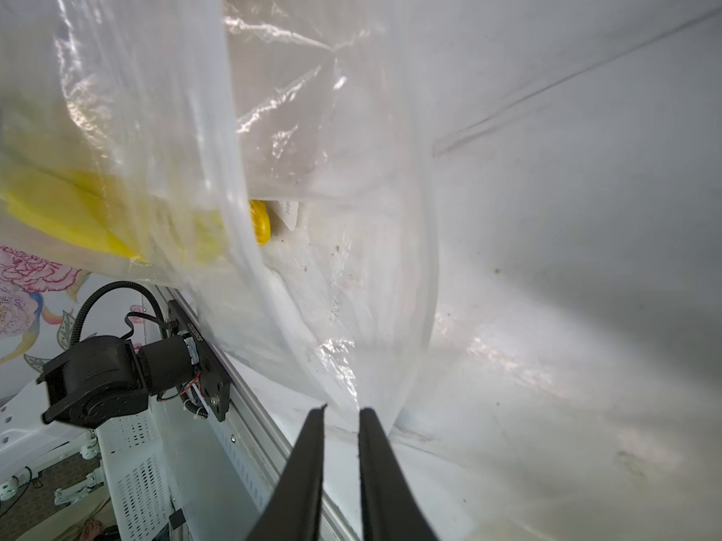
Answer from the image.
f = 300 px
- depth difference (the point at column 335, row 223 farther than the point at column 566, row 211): 7.4 centimeters
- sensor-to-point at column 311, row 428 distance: 8.4 centimeters
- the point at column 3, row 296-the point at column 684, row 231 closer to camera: the point at column 684, row 231
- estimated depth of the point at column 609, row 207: 10.6 centimeters
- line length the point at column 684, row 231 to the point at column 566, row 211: 3.0 centimeters
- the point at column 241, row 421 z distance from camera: 36.2 centimeters
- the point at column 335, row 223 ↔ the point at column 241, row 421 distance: 29.3 centimeters
